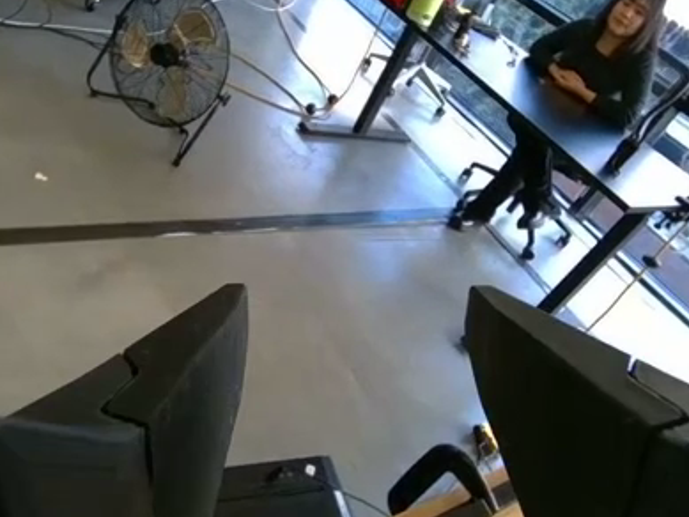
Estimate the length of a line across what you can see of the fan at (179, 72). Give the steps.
Physical size ≈ 52.5 cm
Opposite edges: (116, 23), (222, 105)
Size in pixels = √((222 - 116)² + (105 - 23)²) = 134 px
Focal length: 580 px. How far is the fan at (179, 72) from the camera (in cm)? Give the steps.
Depth = focal length · physical size / size in pixels = 580 · 52.5 / 134 = 227.2 cm
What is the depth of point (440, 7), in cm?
233.6
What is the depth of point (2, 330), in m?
1.43
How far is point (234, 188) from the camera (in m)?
2.31
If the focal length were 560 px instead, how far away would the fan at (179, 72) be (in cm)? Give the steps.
Depth = focal length · physical size / size in pixels = 560 · 52.5 / 134 = 219.4 cm
